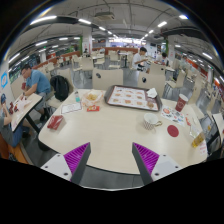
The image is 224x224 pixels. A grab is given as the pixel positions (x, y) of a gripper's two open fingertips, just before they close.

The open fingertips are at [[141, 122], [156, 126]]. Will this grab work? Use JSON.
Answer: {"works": true}

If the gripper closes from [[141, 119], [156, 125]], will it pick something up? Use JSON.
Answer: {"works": true}

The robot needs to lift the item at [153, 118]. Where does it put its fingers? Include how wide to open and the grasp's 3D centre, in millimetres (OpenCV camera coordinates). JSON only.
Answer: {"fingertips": [[142, 119], [156, 125]], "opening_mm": 90, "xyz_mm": [204, 59, 450]}

